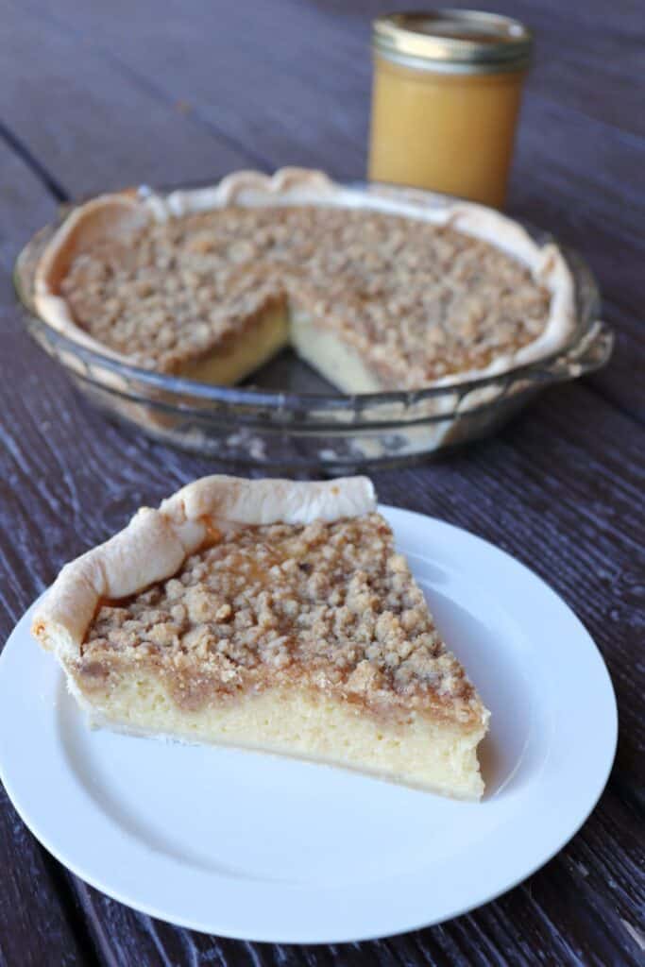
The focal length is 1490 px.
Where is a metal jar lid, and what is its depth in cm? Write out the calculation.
Location: (453, 42)
Endpoints: (372, 36), (531, 45)
Size in pixels = sqrt((531 - 372)^2 + (45 - 36)^2) = 159 px
Real size: about 7.5 cm
Depth = focal length * real size / size in pixels = 1490 * 7.5 / 159 = 70.3 cm
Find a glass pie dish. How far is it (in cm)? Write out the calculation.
Location: (310, 403)
Endpoints: (68, 374), (595, 369)
Size in pixels = sqrt((595 - 68)^2 + (374 - 369)^2) = 527 px
Real size: about 20.8 cm
Depth = focal length * real size / size in pixels = 1490 * 20.8 / 527 = 58.8 cm
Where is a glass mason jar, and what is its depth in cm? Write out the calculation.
Location: (448, 101)
Endpoints: (440, 190), (453, 9)
Size in pixels = sqrt((453 - 440)^2 + (190 - 9)^2) = 181 px
Real size: about 8.8 cm
Depth = focal length * real size / size in pixels = 1490 * 8.8 / 181 = 72.4 cm
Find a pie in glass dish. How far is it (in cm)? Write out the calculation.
Location: (305, 284)
Endpoints: (38, 269), (571, 296)
Size in pixels = sqrt((571 - 38)^2 + (296 - 269)^2) = 534 px
Real size: about 24.7 cm
Depth = focal length * real size / size in pixels = 1490 * 24.7 / 534 = 68.9 cm
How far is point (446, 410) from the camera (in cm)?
57.9
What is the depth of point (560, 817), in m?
0.448
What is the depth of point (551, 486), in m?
0.596
